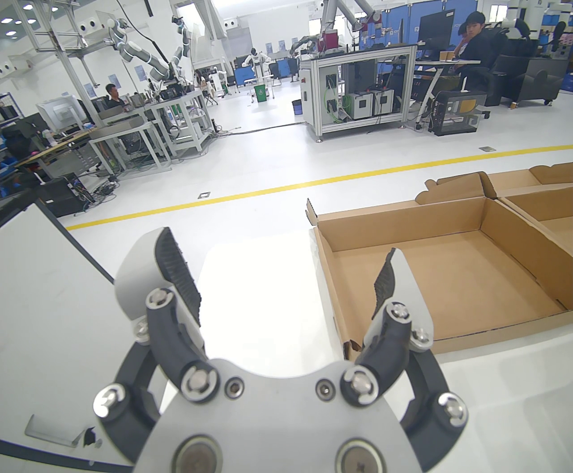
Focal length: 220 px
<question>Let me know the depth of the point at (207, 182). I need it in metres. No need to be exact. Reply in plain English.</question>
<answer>The estimated depth of the point at (207, 182) from the camera is 2.6 metres.</answer>
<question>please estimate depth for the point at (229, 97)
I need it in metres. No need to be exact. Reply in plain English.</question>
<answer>In this image, the depth of the point at (229, 97) is roughly 6.1 metres.</answer>
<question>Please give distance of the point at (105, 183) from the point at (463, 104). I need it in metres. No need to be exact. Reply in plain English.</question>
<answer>The 3D distance between the point at (105, 183) and the point at (463, 104) comes to 4.9 metres.</answer>
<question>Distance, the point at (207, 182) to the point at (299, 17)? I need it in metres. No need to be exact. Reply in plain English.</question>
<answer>A string stretched from the point at (207, 182) to the point at (299, 17) would measure 5.0 metres.</answer>
